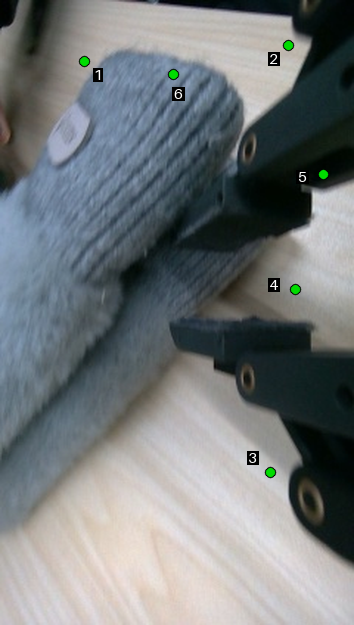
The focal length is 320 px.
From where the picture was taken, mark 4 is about 135 millimetres away.
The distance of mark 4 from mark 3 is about 74 millimetres.
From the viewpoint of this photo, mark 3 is 124 millimetres away.
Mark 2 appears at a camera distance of 163 millimetres.
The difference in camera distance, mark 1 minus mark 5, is 159 millimetres.
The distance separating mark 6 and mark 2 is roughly 107 millimetres.
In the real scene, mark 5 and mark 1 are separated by 240 millimetres, point to point.
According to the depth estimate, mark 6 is 98 millimetres from the camera.
